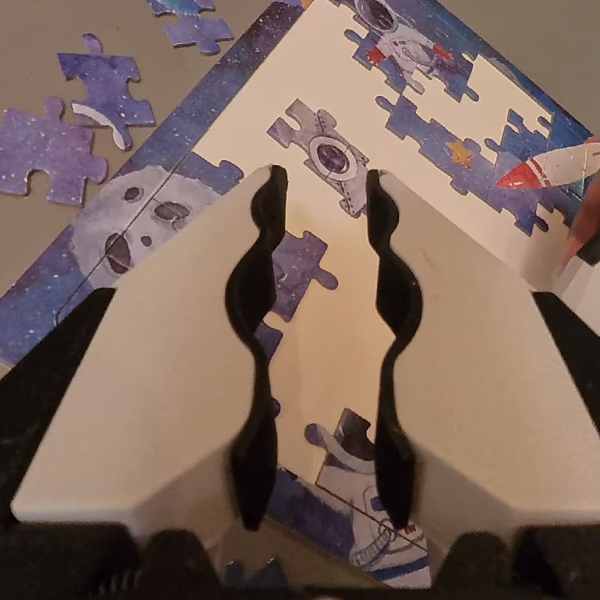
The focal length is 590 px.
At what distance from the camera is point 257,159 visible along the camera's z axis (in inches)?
9.01

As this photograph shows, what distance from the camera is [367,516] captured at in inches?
7.74

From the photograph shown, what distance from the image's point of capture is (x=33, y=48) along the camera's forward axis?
20.2 cm

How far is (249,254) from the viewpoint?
103 millimetres

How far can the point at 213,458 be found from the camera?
0.238ft

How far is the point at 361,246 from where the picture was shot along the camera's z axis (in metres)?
0.237

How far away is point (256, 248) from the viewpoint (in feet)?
0.344

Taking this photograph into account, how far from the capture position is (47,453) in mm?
74
